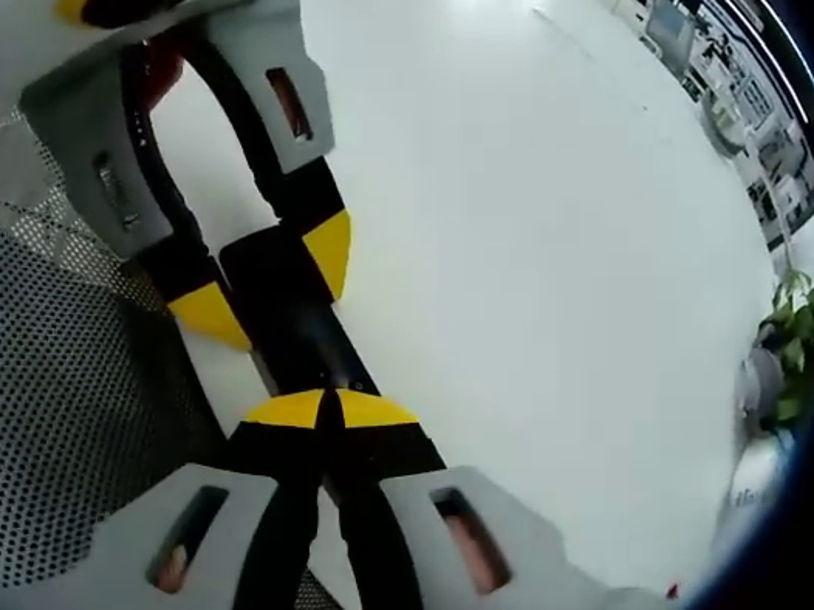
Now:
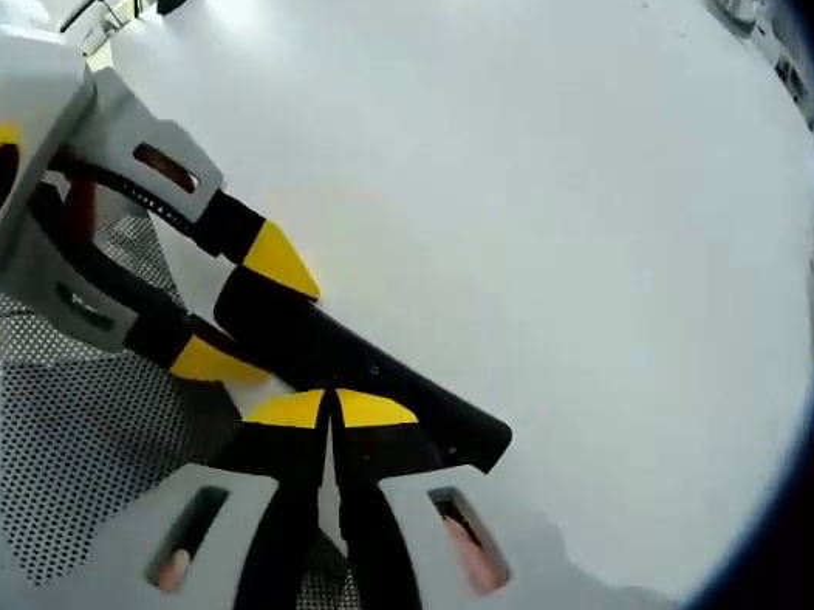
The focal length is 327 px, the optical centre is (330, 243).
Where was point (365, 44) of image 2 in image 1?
[396, 67]
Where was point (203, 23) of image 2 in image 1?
out of view
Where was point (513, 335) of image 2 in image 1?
[486, 369]
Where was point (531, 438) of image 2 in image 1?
[489, 463]
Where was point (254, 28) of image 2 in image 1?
hidden
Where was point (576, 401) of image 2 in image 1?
[530, 435]
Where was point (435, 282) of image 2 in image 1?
[428, 309]
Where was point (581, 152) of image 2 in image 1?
[565, 224]
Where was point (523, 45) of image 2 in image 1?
[535, 115]
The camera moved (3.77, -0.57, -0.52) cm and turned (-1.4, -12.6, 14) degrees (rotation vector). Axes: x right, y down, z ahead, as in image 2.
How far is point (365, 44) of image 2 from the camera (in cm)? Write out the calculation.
Match in image 1: (396, 67)
Lens distortion: too large to triangulate
Estimated depth ≈ 21.9 cm
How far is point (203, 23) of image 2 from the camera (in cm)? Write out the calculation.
Match in image 1: out of view, so can't triangulate
Estimated depth ≈ 32.1 cm
